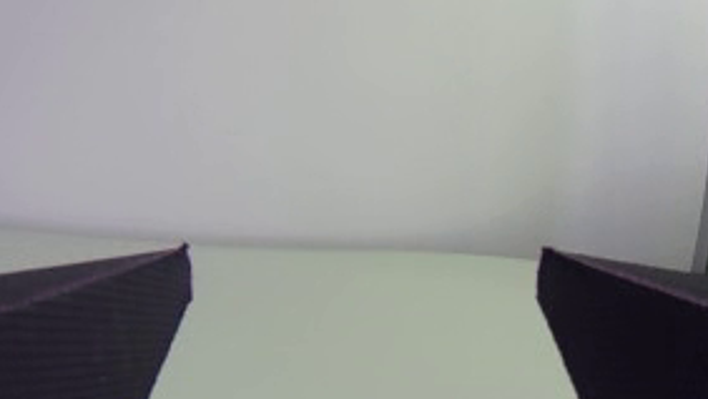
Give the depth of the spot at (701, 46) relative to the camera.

approx. 0.810 metres

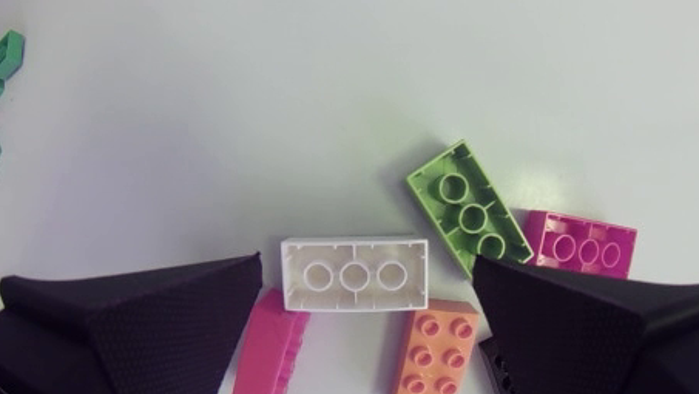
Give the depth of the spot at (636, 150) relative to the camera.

approx. 0.159 metres

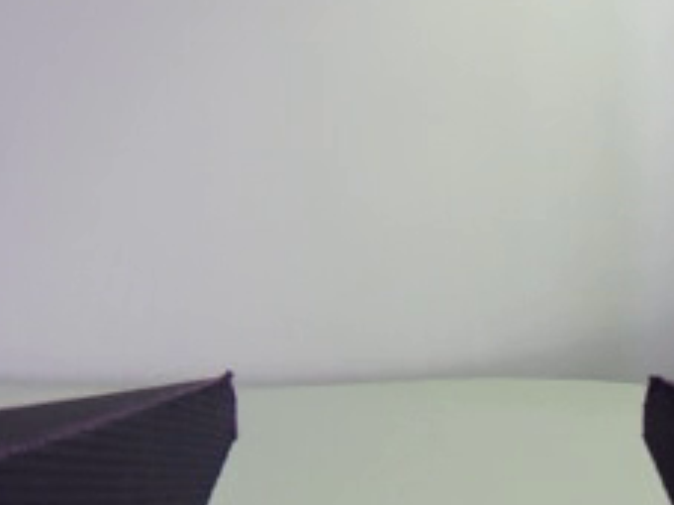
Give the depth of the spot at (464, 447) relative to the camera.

approx. 0.631 metres

